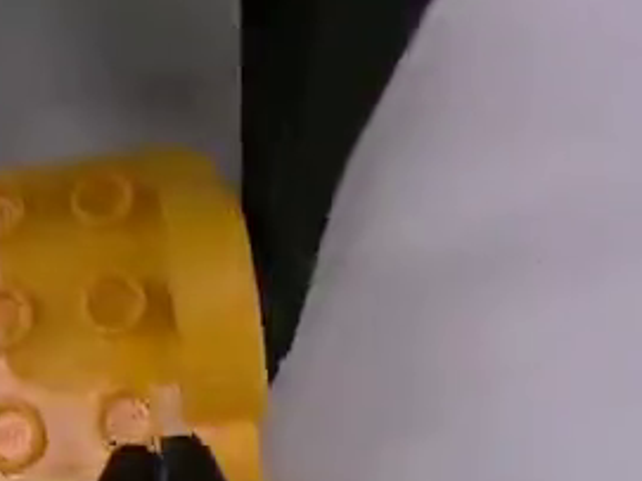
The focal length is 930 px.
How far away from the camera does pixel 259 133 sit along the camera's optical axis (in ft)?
0.41

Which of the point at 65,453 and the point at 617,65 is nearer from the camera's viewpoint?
the point at 65,453

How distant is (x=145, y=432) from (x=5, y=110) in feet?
0.25

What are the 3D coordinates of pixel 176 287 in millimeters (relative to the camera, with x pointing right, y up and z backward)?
(-17, -6, -110)

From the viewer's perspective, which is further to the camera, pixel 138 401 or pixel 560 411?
pixel 560 411

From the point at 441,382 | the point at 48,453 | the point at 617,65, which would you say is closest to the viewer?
the point at 48,453

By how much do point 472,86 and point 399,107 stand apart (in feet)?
0.05

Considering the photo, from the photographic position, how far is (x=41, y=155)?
159 millimetres

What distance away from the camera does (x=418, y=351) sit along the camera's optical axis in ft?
0.52

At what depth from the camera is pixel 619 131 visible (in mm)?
174

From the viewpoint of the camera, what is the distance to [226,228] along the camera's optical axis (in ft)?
0.38

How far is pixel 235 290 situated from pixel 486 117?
0.255 feet

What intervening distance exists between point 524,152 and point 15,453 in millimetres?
104

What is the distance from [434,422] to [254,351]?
52 millimetres

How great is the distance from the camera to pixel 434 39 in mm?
176

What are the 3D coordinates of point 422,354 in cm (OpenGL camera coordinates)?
(1.6, -1.8, -15.7)

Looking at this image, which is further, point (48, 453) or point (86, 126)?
point (86, 126)

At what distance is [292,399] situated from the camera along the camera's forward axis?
5.99 inches

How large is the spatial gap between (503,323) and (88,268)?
75 millimetres

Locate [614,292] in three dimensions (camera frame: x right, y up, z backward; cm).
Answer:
(4.7, -0.8, -16.5)

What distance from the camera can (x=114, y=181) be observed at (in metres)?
0.12

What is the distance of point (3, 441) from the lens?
10.7 centimetres

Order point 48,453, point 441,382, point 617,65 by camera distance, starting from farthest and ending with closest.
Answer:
point 617,65
point 441,382
point 48,453
